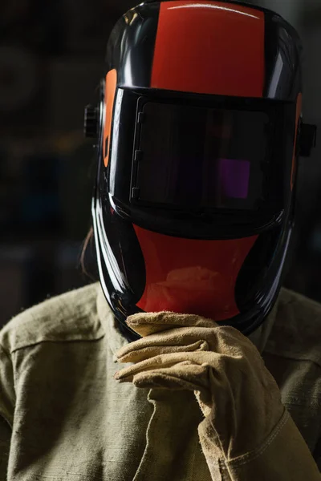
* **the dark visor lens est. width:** 113 mm
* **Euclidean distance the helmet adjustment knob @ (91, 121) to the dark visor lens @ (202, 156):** 151 mm
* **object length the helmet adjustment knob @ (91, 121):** 32 mm
